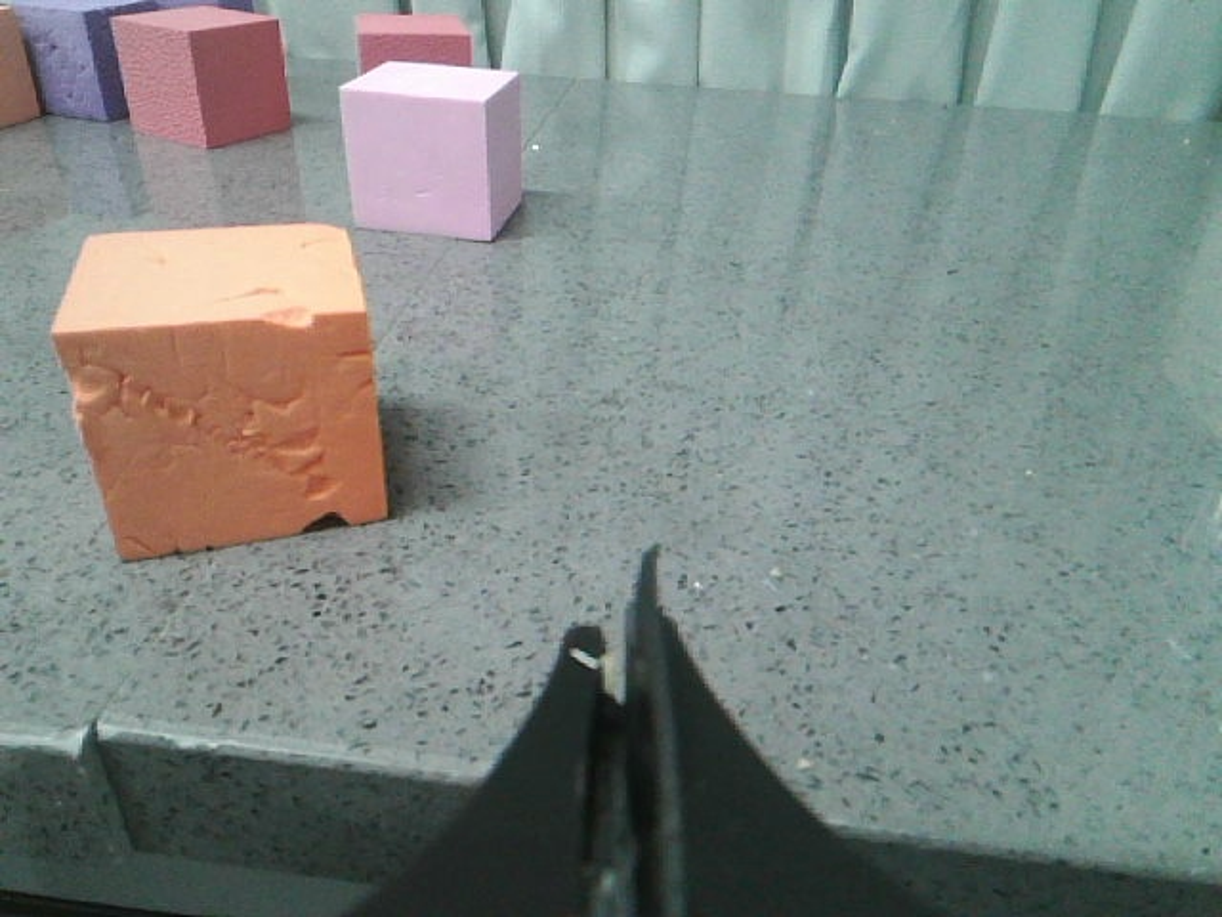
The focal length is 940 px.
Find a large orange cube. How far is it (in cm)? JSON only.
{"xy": [214, 348], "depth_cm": 20.6}
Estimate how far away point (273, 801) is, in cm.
18.4
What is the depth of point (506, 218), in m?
0.440
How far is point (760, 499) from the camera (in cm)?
25.9
